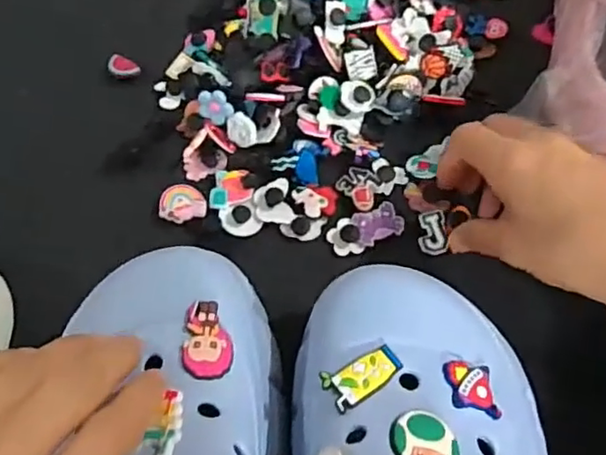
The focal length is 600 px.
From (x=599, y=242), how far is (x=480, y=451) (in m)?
0.104

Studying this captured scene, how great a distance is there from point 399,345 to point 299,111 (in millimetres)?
191

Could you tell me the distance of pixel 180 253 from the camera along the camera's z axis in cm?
28.7

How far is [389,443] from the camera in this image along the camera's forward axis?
22.9 cm

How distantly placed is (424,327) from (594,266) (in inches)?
3.14

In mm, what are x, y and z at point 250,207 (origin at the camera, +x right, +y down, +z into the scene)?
(-32, -12, 372)

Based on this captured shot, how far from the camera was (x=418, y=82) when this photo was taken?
386 mm

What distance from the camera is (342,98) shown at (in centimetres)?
38.2

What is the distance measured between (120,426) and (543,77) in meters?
0.285

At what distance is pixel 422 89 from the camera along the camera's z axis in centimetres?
39.2

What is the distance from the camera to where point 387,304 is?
271 mm

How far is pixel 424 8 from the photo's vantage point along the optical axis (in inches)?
16.63

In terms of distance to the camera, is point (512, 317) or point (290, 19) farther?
point (290, 19)

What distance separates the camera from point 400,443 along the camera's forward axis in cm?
22.8

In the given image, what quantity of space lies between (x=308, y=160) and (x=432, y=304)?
140 mm

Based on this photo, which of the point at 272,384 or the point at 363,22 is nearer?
the point at 272,384

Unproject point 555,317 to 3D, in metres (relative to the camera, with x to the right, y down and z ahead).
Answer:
(0.144, 0.052, 0.345)

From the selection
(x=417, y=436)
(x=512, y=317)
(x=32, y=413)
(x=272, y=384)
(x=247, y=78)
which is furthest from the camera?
(x=247, y=78)

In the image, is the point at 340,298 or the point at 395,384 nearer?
the point at 395,384

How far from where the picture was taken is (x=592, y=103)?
0.334 m

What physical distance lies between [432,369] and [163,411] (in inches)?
4.41

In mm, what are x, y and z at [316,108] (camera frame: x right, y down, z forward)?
(9, -77, 393)

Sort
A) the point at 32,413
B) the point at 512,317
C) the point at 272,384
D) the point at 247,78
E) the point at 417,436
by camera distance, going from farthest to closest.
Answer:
1. the point at 247,78
2. the point at 512,317
3. the point at 272,384
4. the point at 417,436
5. the point at 32,413
